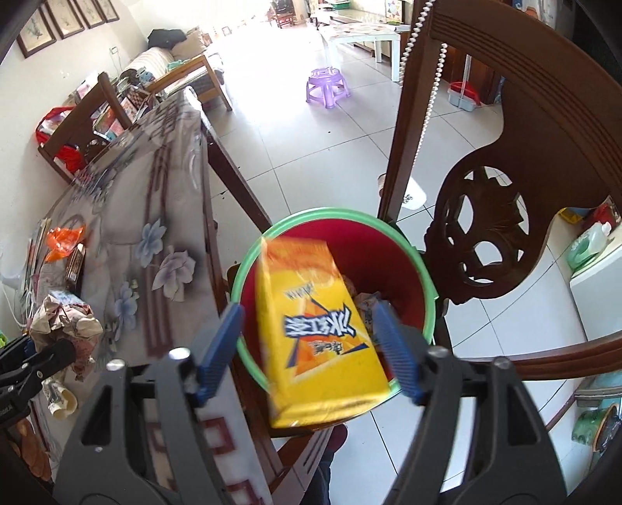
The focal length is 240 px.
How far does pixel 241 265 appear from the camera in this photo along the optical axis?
0.976 feet

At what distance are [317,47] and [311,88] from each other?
55.73 inches

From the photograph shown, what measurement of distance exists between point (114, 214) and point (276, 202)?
91.4cm

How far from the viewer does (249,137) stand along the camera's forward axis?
1.48 m

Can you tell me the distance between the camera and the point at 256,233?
1.15m

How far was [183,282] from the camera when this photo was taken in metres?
0.23

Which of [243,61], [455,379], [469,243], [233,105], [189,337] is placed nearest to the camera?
[455,379]

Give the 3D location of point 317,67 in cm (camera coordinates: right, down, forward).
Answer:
(8.0, -171.3, 185.8)

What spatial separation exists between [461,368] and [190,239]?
0.28m

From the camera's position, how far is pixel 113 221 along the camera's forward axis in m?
0.30

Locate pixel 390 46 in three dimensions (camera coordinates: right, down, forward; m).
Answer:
(0.716, -1.746, 1.484)

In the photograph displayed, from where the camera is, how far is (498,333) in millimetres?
707

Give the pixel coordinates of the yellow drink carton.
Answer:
(319, 330)

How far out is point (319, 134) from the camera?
1.36m

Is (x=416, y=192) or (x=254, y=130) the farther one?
(x=254, y=130)

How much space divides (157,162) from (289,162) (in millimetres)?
1025

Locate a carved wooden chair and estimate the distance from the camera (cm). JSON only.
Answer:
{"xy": [505, 194], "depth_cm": 18.0}

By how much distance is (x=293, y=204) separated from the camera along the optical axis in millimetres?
1164

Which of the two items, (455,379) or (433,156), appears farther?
(433,156)
